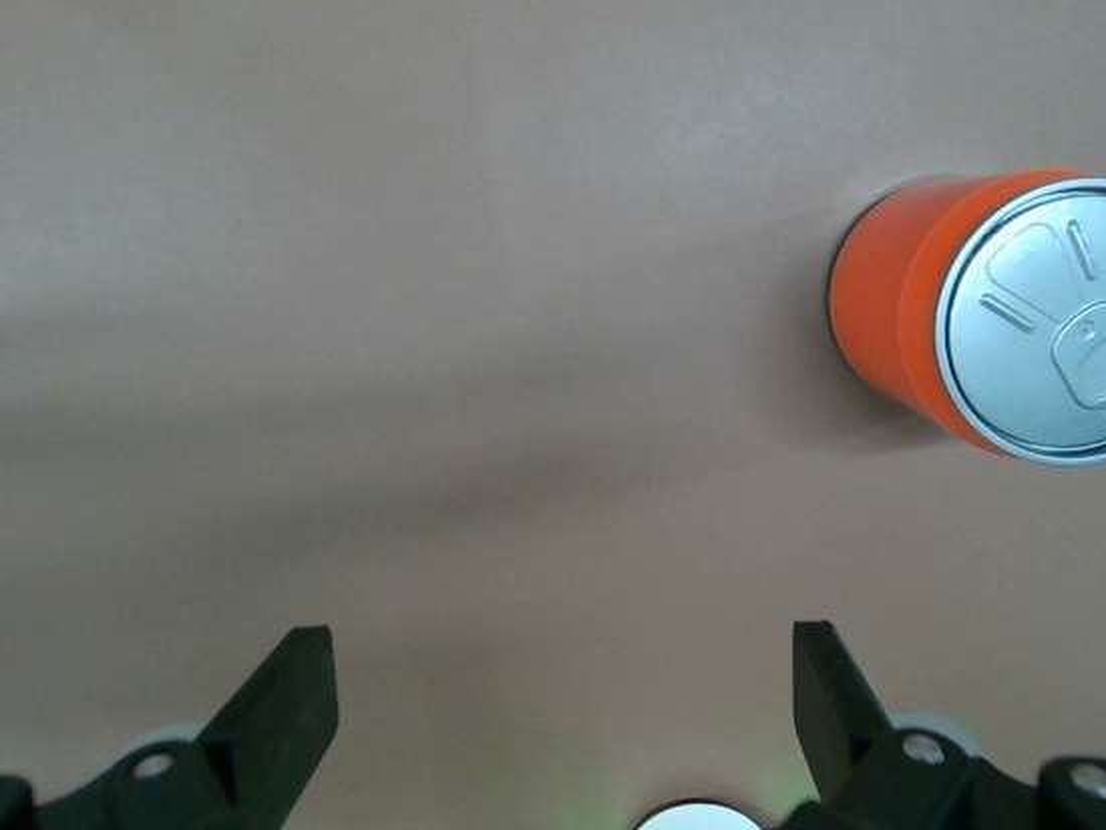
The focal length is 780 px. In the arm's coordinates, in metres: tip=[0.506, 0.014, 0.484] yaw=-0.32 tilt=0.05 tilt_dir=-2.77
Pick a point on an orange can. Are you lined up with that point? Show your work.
Orange can: pixel (1038, 308)
Going straight down, the gripper lands at: (621, 334)
Offset right in the picture ≈ 0.242 m
Offset up in the picture ≈ 0.038 m
Picture right, in the arm's axes = (cos(yaw), sin(yaw)) = (cos(-0.32), sin(-0.32)) = (0.949, -0.315)
Picture up, in the arm's axes = (-sin(yaw), cos(yaw)) = (0.315, 0.949)
Move = offset right · picture right + offset up · picture up = 0.242 · (0.949, -0.315) + 0.038 · (0.315, 0.949) = (0.242, -0.040) m
New position = tip + move = (0.506, 0.014) + (0.242, -0.040) = (0.748, -0.026) m
Distance to move = √(0.242² + (-0.040)²) = 0.245 m
Lined up (within 0.02 m)? 0.245 ≥ 0.02, so no
